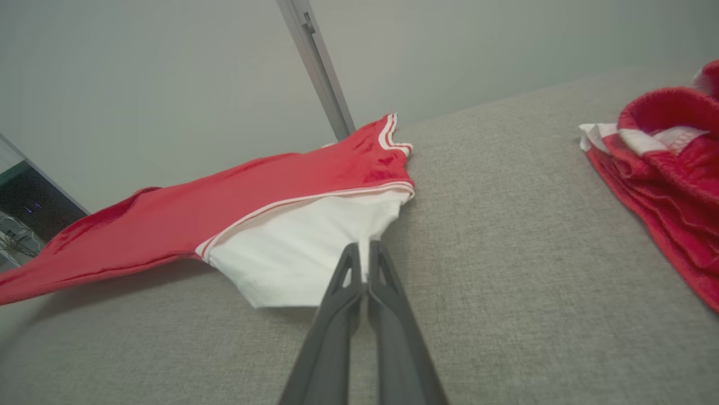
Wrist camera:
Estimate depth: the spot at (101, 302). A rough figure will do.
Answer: about 249mm
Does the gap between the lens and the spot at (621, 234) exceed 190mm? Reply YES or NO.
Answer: NO
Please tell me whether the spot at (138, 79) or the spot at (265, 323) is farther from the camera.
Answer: the spot at (138, 79)
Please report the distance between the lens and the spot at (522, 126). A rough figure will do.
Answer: about 240mm
